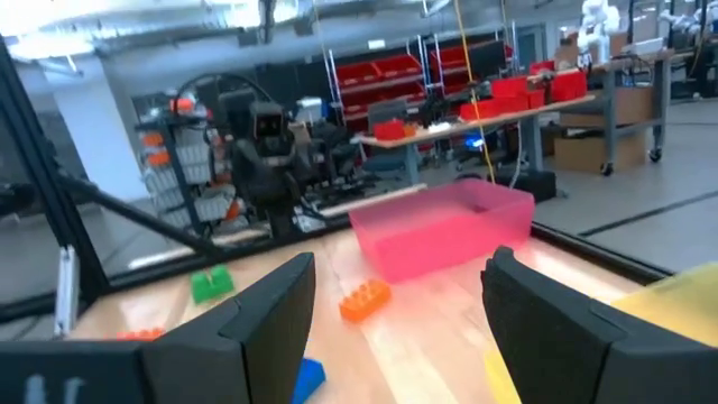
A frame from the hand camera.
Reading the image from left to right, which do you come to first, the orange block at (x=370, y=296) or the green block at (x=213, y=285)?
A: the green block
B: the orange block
A: the green block
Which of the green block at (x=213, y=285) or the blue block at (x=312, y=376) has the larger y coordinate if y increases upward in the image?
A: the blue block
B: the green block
B: the green block
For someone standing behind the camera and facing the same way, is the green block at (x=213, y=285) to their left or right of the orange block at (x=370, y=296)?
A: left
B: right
A: left
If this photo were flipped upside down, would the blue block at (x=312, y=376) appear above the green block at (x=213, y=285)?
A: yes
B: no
A: yes
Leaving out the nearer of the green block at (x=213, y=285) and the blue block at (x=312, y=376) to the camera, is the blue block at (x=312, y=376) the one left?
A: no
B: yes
A: no
